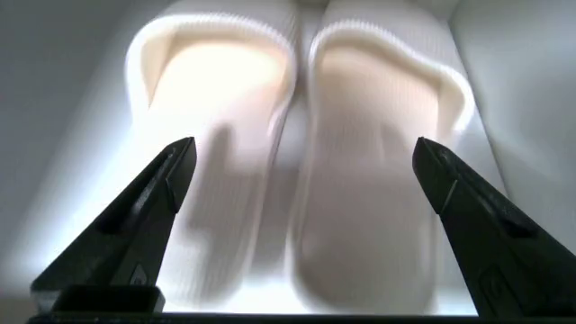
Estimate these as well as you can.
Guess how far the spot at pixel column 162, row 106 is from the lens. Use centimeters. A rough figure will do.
17 cm

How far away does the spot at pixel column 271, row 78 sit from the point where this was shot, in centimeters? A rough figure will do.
18 cm

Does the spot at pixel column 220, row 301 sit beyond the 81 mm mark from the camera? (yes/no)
Yes

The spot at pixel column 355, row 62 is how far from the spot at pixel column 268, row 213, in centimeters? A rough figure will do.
10 cm

